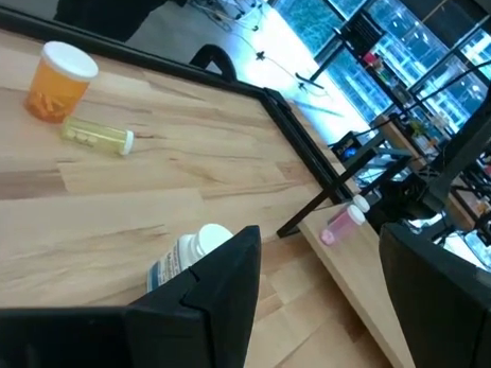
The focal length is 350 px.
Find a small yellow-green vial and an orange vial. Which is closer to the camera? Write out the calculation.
Small yellow-green vial: pixel (102, 138), depth ≈ 35.1 cm
Orange vial: pixel (67, 70), depth ≈ 30.2 cm
Depths: 30.2 < 35.1
Answer: orange vial
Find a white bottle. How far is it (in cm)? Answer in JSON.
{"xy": [194, 245], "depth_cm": 26.1}
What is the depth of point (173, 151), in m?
0.440
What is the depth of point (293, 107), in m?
0.853
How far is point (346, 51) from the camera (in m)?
4.056
